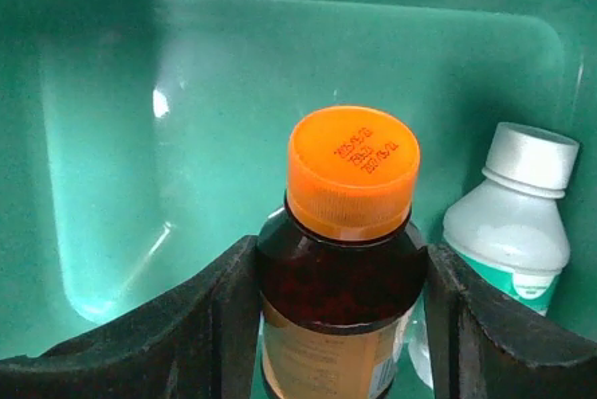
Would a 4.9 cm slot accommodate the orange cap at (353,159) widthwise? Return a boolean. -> true
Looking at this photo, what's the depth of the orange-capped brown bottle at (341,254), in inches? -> Approximately 4.6 in.
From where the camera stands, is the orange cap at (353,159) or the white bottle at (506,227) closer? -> The orange cap sits closer.
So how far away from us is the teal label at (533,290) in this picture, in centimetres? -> About 17.7 cm.
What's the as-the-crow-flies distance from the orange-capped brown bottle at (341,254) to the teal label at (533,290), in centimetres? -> approx 8.9 cm
